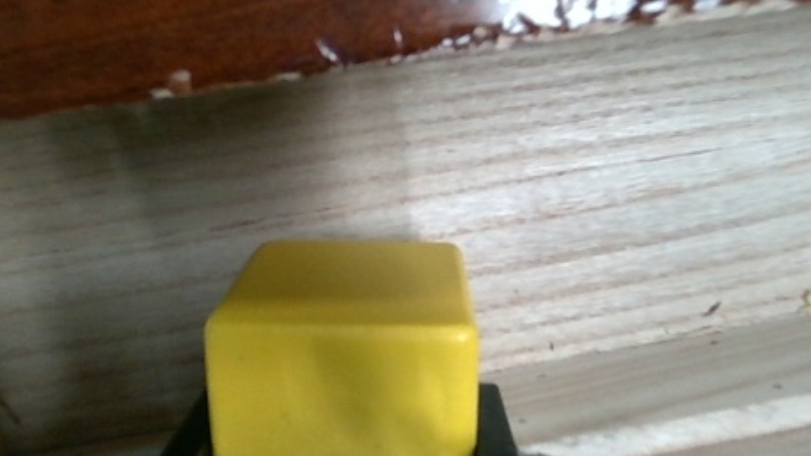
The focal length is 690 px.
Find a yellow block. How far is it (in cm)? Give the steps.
Position in the image: (345, 350)
Opposite edges: (210, 401), (476, 401)
Apparent span = 476 − 210 = 266 px
True span ≈ 4.7 cm
Distance from the camera = focal length × true span / apparent span = 690 × 4.7 / 266 = 12.2 cm
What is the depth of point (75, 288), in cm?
18.8
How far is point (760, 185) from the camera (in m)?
0.20
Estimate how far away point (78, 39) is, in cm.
9.4
